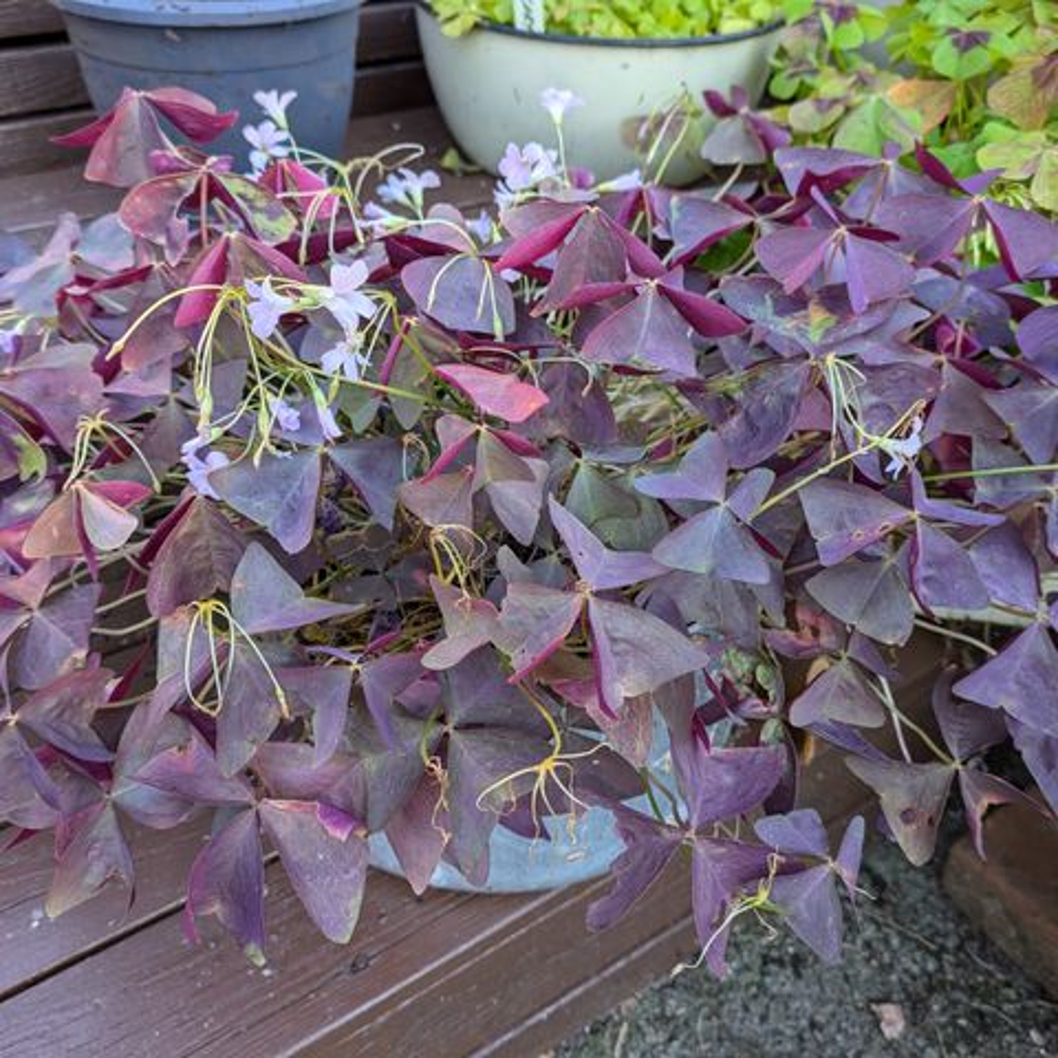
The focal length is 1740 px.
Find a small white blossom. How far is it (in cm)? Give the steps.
Position in the image: (349, 296)
Opposite edges: (347, 265), (349, 333)
Span in the image = √((349 − 347)² + (333 − 265)²) = 68 px
True span ≈ 2.3 cm
Distance from the camera = focal length × true span / span in the image = 1740 × 2.3 / 68 = 58.9 cm
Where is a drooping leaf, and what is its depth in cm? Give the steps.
Position in the image: (320, 860)
Opposite edges: (292, 801), (351, 935)
Span in the image = √((351 − 292)² + (935 − 801)²) = 146 px
True span ≈ 5.1 cm
Distance from the camera = focal length × true span / span in the image = 1740 × 5.1 / 146 = 60.8 cm
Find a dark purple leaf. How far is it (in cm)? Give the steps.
Position in the image: (230, 884)
Opposite edges: (230, 821), (252, 962)
Span in the image = √((252 − 230)² + (962 − 821)²) = 143 px
True span ≈ 5.1 cm
Distance from the camera = focal length × true span / span in the image = 1740 × 5.1 / 143 = 62.1 cm
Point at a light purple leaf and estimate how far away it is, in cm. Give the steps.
Position in the image: (276, 598)
Opposite edges: (232, 578), (358, 611)
Span in the image = √((358 − 232)² + (611 − 578)²) = 130 px
True span ≈ 4.5 cm
Distance from the camera = focal length × true span / span in the image = 1740 × 4.5 / 130 = 60.2 cm
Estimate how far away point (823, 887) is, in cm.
64.8
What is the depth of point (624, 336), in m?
0.630
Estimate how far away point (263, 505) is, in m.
0.614
